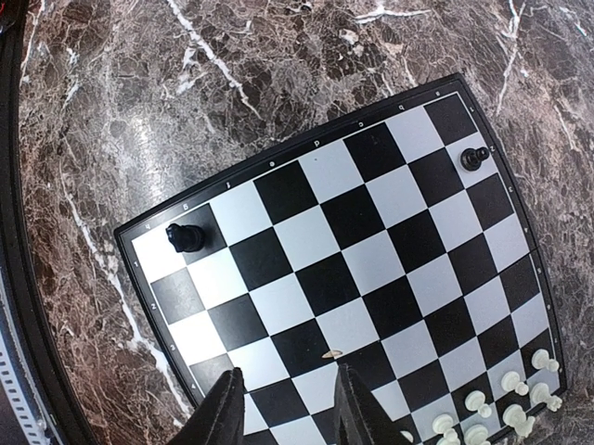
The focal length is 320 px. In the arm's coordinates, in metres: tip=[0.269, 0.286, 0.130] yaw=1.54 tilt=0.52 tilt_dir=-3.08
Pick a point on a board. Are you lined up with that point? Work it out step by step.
Board: at (357, 246)
Going straight down, the gripper lands at: (298, 317)
Error right in the picture ≈ 0.037 m
Error up in the picture ≈ 0.045 m
Picture right, in the arm's axes = (cos(yaw), sin(yaw)) = (cos(1.54), sin(1.54)) = (0.031, 1.000)
Picture up, in the arm's axes = (-sin(yaw), cos(yaw)) = (-1.000, 0.031)
Move = error right × picture right + error up × picture up = 0.037 × (0.031, 1.000) + 0.045 × (-1.000, 0.031) = (-0.044, 0.038) m
New position = tip + move = (0.269, 0.286) + (-0.044, 0.038) = (0.225, 0.324) m
Length of the move = √((-0.044)² + 0.038²) = 0.058 m
Lined up (within 0.02 m)? 0.058 ≥ 0.02, so no
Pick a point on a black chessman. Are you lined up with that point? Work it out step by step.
Black chessman: at (187, 238)
Going straight down, the gripper lands at: (298, 317)
Error right in the picture ≈ -0.066 m
Error up in the picture ≈ 0.049 m
Picture right, in the arm's axes = (cos(yaw), sin(yaw)) = (cos(1.54), sin(1.54)) = (0.031, 1.000)
Picture up, in the arm's axes = (-sin(yaw), cos(yaw)) = (-1.000, 0.031)
Move = error right × picture right + error up × picture up = -0.066 × (0.031, 1.000) + 0.049 × (-1.000, 0.031) = (-0.051, -0.064) m
New position = tip + move = (0.269, 0.286) + (-0.051, -0.064) = (0.218, 0.222) m
Length of the move = √((-0.051)² + (-0.064)²) = 0.082 m
Lined up (within 0.02 m)? 0.082 ≥ 0.02, so no
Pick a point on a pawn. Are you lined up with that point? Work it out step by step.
Pawn: at (541, 393)
Going straight down, the gripper lands at: (298, 317)
Error right in the picture ≈ 0.192 m
Error up in the picture ≈ -0.076 m
Picture right, in the arm's axes = (cos(yaw), sin(yaw)) = (cos(1.54), sin(1.54)) = (0.031, 1.000)
Picture up, in the arm's axes = (-sin(yaw), cos(yaw)) = (-1.000, 0.031)
Move = error right × picture right + error up × picture up = 0.192 × (0.031, 1.000) + (-0.076) × (-1.000, 0.031) = (0.082, 0.190) m
New position = tip + move = (0.269, 0.286) + (0.082, 0.190) = (0.351, 0.476) m
Length of the move = √(0.082² + 0.190²) = 0.207 m
Lined up (within 0.02 m)? 0.207 ≥ 0.02, so no
